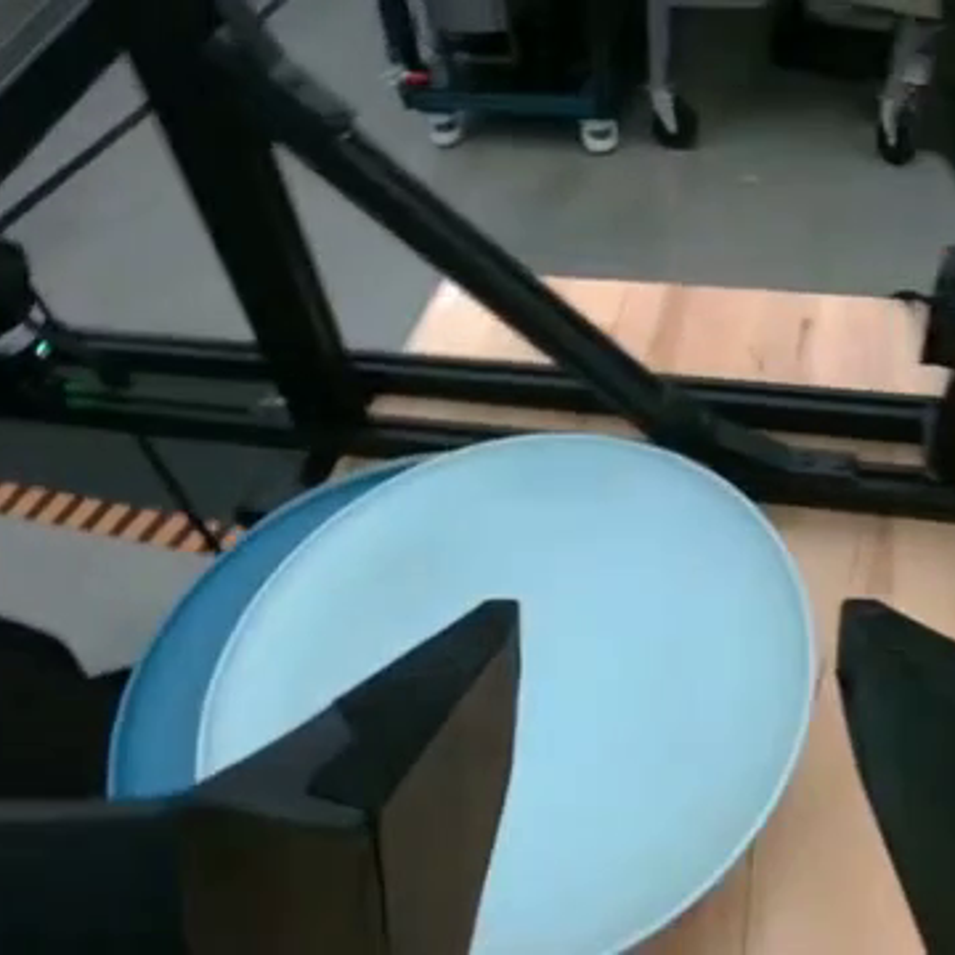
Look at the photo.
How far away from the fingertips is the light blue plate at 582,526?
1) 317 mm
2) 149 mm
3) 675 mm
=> 1)
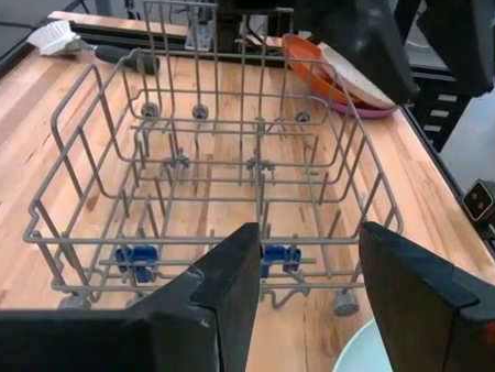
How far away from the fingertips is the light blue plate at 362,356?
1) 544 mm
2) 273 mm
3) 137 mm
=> 2)
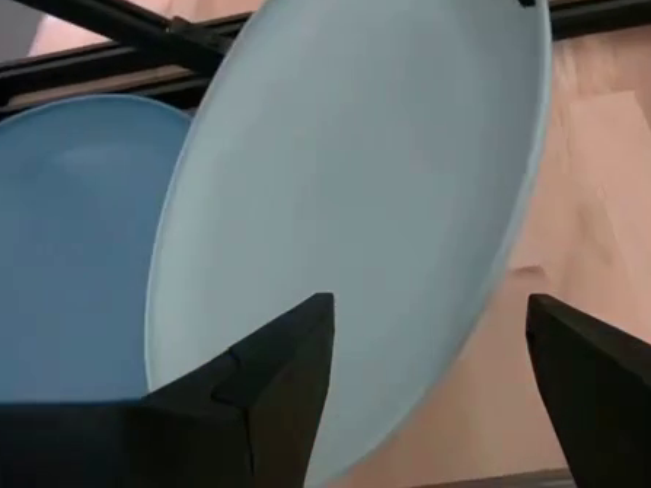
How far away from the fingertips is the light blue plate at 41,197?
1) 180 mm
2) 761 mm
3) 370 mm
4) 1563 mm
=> 3)
